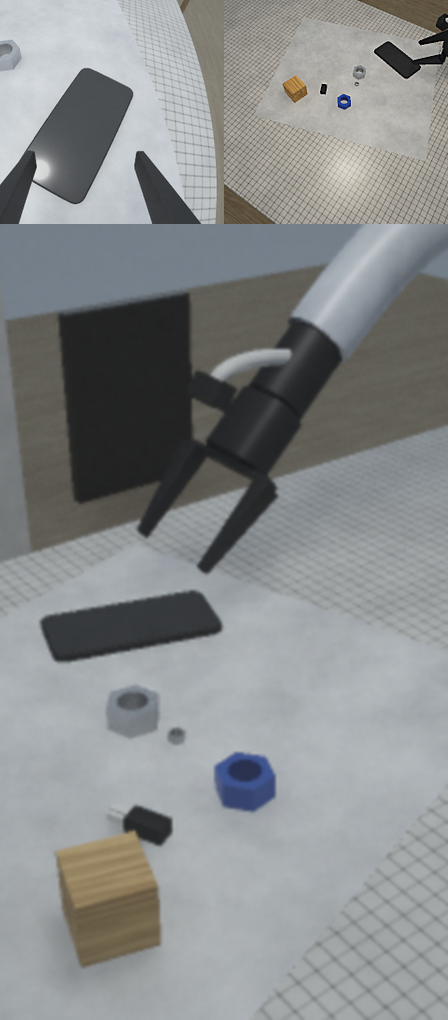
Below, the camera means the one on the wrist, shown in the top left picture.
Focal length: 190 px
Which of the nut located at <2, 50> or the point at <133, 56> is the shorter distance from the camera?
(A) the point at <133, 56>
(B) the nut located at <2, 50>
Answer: B
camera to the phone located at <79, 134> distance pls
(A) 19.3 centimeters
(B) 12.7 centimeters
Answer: A
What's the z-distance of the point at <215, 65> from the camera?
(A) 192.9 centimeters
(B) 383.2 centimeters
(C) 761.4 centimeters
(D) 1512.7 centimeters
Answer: A
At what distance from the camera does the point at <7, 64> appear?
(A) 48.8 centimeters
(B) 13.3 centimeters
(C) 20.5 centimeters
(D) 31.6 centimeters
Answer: C
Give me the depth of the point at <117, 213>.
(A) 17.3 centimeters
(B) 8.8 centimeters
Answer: A
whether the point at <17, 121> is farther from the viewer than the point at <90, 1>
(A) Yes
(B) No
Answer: B
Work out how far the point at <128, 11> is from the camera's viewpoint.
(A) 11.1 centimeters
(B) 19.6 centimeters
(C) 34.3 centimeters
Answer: C
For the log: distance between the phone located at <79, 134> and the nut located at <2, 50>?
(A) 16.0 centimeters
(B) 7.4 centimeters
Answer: A
